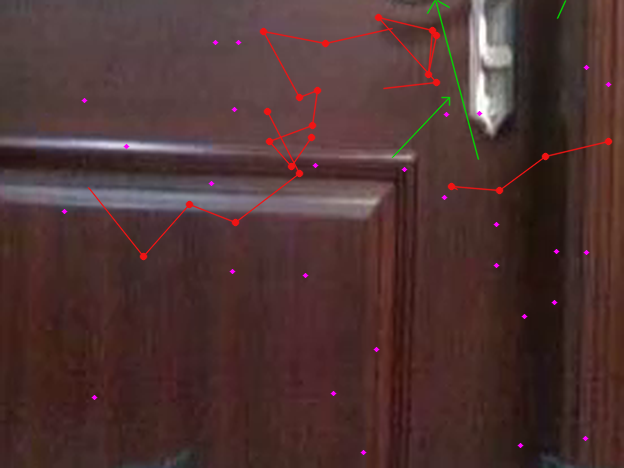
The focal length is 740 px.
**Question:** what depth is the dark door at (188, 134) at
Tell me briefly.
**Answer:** 71.8 cm or so.

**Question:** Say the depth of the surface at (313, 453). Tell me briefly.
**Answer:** It's about 71.8 cm away.

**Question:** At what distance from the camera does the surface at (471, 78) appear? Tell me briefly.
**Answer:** 70.0 cm.

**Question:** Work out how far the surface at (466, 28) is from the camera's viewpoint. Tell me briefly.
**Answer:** Somewhere near 70.2 cm.

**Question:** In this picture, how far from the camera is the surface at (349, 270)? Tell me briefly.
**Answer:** I'd estimate 71.3 cm.

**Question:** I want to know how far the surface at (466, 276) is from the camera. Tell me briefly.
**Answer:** 70.5 cm, roughly.

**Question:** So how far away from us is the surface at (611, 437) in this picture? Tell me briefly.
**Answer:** It's 58.5 cm away.

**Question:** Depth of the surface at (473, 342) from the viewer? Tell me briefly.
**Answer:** About 70.6 cm.

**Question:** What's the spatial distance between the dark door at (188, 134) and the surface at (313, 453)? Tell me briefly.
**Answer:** Somewhere around 26.2 cm.

